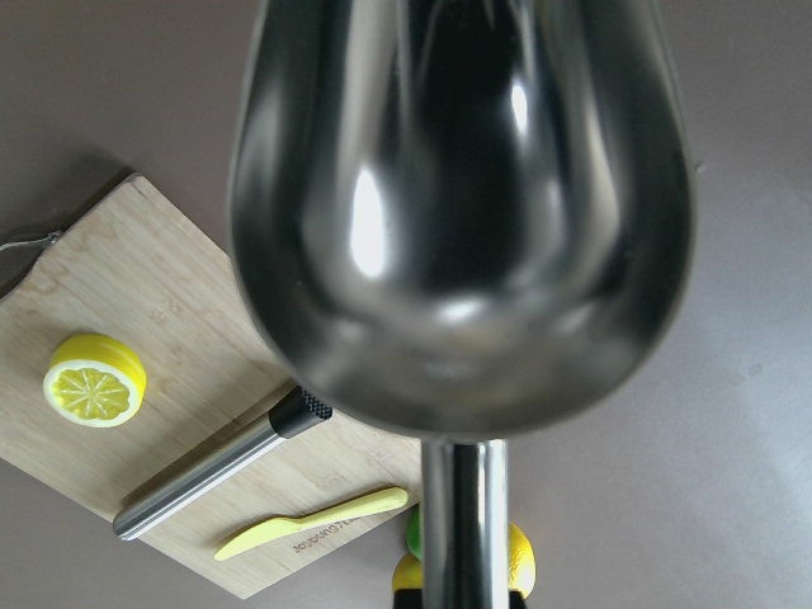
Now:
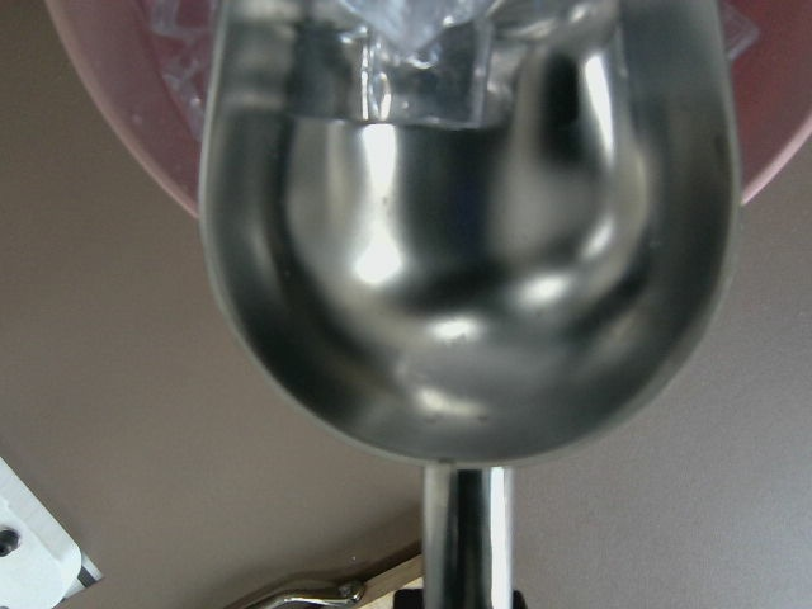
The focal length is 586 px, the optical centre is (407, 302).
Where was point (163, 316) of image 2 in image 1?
out of view
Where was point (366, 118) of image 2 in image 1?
out of view
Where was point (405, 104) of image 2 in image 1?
out of view
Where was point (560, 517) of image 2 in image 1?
[202, 150]
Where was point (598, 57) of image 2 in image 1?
out of view
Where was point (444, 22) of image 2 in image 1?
out of view
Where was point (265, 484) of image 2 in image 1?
out of view
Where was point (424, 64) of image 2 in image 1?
out of view
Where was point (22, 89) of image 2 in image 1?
out of view
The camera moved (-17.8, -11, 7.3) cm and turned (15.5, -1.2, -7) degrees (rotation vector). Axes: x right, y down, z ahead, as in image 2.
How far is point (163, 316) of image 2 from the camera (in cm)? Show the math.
Match in image 1: out of view, so can't triangulate
Estimated depth ≈ 25.0 cm
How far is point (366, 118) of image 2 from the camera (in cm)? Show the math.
Match in image 1: out of view, so can't triangulate
Estimated depth ≈ 11.2 cm
